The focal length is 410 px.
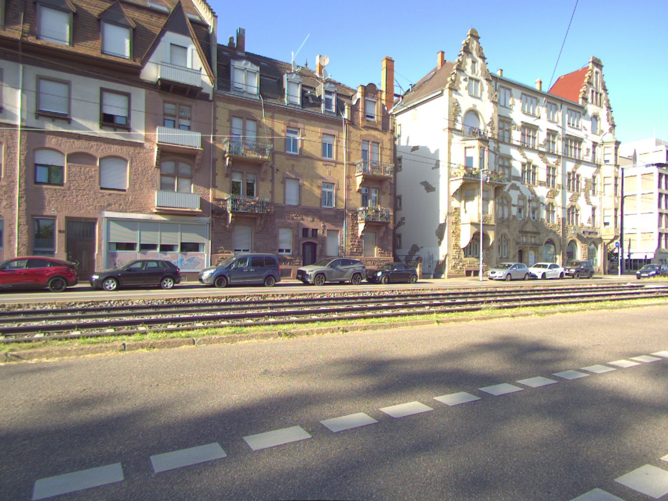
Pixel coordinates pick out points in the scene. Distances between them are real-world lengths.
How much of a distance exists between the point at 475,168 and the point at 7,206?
3388cm

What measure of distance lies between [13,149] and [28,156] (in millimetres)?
696

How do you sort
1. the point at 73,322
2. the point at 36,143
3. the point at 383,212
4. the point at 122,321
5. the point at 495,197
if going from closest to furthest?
the point at 73,322, the point at 122,321, the point at 36,143, the point at 383,212, the point at 495,197

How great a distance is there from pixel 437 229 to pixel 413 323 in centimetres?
2961

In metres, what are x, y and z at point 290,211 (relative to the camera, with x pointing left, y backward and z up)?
(3.08, -28.69, 2.62)

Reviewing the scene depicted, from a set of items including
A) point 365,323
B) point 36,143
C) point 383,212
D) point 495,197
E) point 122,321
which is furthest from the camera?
point 495,197

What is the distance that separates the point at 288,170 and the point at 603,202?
41.1 metres

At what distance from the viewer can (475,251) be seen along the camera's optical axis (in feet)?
128

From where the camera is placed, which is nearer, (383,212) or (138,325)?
(138,325)

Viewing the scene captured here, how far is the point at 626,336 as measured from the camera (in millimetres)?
8003

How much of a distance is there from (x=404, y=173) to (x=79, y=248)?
95.1 ft

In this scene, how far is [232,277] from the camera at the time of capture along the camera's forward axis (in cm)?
2156

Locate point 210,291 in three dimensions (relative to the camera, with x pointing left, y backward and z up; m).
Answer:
(5.04, -16.52, -1.59)

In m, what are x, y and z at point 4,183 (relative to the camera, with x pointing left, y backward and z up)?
(16.63, -20.09, 3.26)

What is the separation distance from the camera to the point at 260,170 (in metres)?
27.0

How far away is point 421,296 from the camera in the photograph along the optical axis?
1635 centimetres

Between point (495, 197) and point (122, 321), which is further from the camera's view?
point (495, 197)

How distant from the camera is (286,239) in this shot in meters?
28.8

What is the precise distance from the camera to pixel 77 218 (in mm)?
21945

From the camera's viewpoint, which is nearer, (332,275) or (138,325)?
(138,325)

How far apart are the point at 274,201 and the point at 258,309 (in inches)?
674

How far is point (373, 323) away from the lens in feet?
26.6

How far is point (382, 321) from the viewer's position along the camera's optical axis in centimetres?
828
